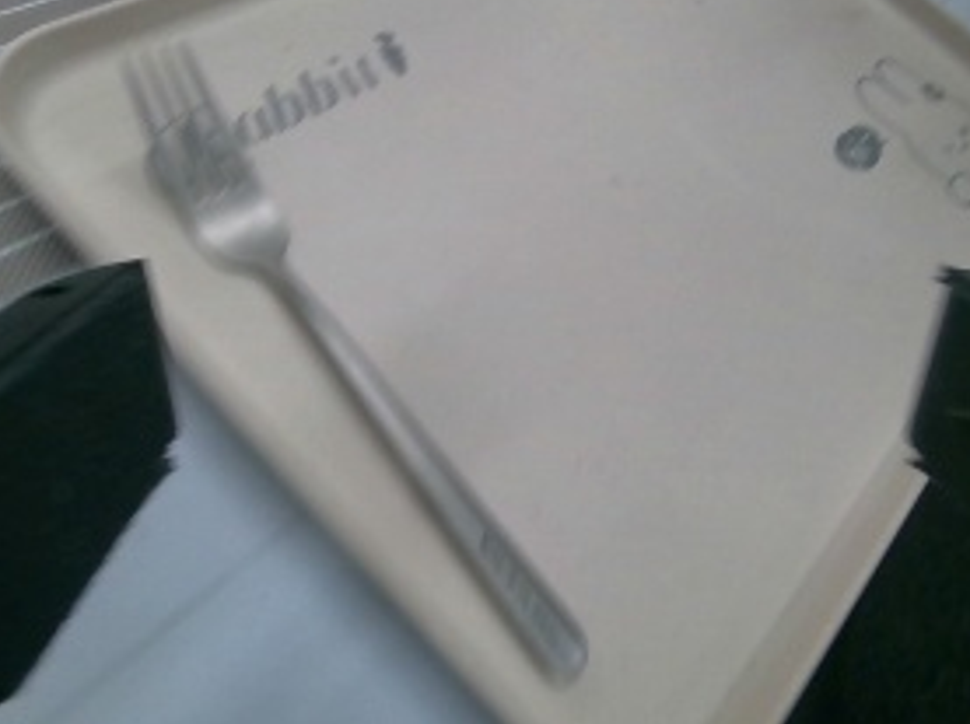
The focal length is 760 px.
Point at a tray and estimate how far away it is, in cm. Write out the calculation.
Location: (660, 295)
Opposite edges: (123, 0), (923, 477)
Apparent span = √((923 - 123)² + (477 - 0)²) = 931 px
Actual span ≈ 28.1 cm
Distance from the camera = focal length × actual span / apparent span = 760 × 28.1 / 931 = 22.9 cm
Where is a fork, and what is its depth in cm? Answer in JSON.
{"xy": [344, 379], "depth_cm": 19.9}
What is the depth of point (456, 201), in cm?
23.8
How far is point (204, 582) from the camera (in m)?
0.170
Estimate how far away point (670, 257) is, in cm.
25.2
